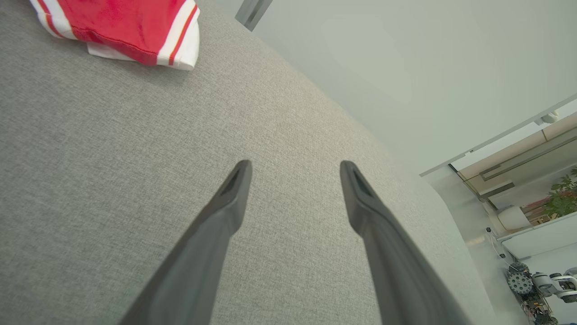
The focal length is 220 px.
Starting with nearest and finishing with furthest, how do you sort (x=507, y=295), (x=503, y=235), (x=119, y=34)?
1. (x=119, y=34)
2. (x=507, y=295)
3. (x=503, y=235)

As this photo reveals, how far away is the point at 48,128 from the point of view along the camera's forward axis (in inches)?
5.20

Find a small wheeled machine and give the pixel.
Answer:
(536, 289)

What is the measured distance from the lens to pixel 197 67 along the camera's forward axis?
0.232 m

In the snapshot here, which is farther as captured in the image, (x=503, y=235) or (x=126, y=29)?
(x=503, y=235)

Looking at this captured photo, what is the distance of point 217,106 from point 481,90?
0.878 m

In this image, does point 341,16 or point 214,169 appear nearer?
point 214,169

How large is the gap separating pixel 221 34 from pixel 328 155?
225mm

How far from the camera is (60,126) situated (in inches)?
5.37

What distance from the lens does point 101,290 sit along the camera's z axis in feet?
0.404

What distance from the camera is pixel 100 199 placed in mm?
135

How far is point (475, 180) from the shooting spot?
3.111 m

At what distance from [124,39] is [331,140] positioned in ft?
0.861

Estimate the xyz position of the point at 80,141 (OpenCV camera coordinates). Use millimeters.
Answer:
(-138, -10, 140)

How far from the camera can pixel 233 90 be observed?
24.9cm

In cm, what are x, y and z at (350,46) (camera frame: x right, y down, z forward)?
(19.0, -33.6, 67.0)

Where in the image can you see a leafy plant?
(564, 199)

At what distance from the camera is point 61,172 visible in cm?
12.8

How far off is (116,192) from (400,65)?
2.569 feet
